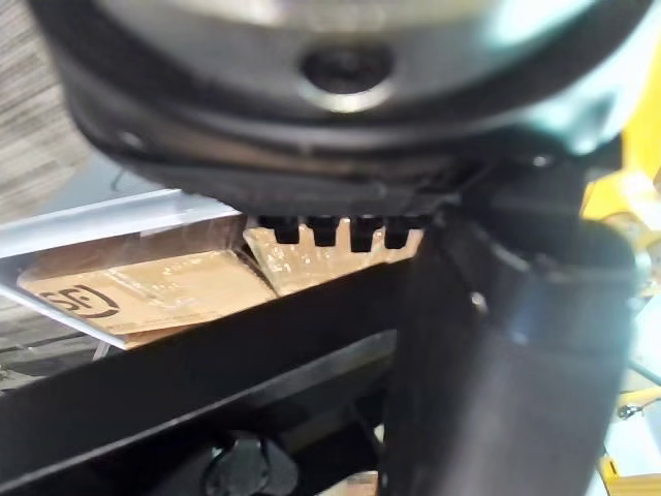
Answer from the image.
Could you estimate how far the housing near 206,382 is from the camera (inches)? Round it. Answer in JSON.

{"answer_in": 4}

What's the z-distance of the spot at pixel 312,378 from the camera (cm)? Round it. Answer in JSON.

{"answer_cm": 15}

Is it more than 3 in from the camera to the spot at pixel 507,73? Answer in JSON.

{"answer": false}

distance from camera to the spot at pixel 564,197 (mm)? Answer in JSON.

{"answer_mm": 48}

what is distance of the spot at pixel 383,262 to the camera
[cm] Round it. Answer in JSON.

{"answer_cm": 12}

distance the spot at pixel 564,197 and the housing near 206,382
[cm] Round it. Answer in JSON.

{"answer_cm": 10}

